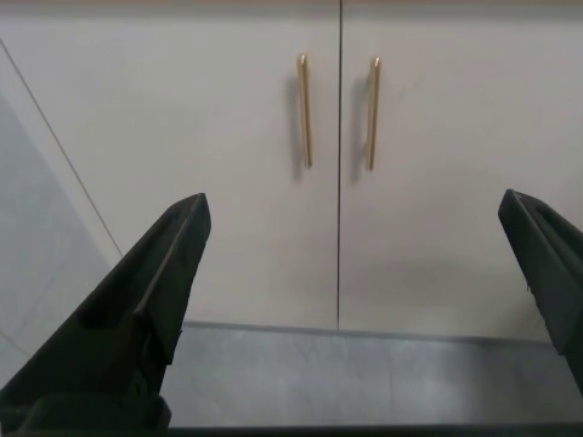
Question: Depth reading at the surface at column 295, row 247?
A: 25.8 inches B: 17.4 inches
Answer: A

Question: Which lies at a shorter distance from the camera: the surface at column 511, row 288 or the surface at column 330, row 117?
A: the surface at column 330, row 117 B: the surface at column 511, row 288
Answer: A

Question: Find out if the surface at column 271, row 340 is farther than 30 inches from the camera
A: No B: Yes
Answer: B

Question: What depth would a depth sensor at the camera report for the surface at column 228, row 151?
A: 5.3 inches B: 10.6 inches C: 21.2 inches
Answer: C

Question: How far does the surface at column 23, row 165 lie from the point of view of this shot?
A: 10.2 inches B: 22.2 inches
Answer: B

